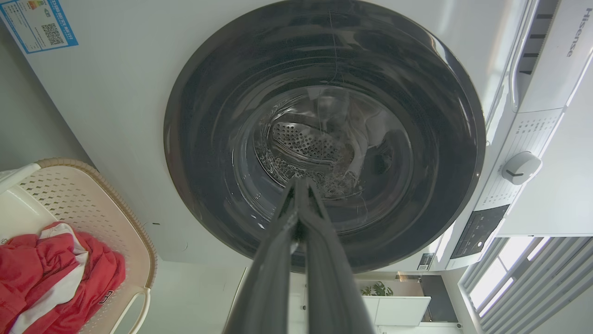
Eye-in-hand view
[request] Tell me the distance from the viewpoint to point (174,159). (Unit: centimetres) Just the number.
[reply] 37.6
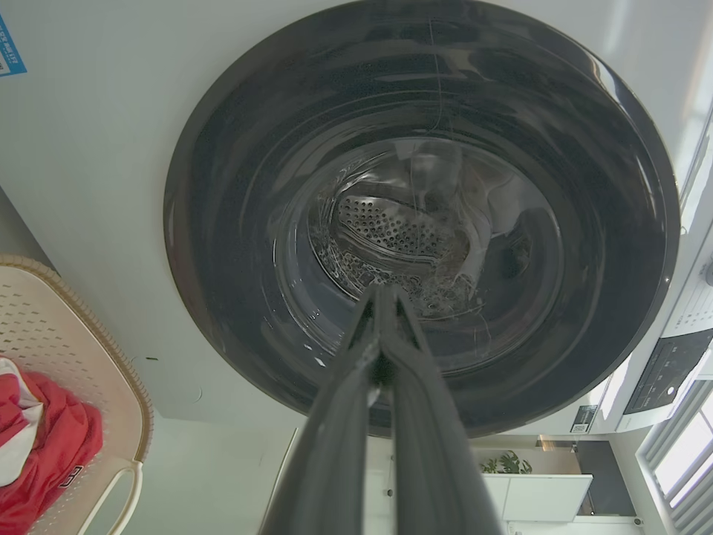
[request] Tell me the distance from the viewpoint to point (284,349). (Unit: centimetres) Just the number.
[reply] 44.9
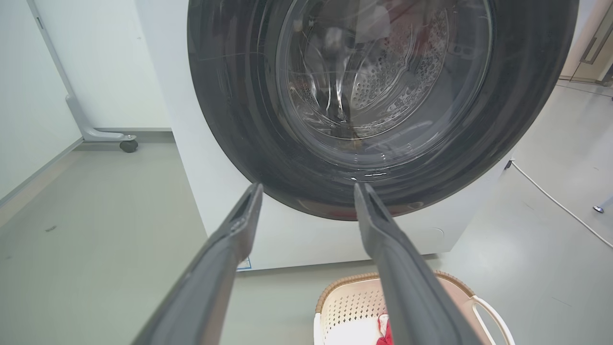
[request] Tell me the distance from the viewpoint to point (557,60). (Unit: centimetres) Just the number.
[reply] 29.5
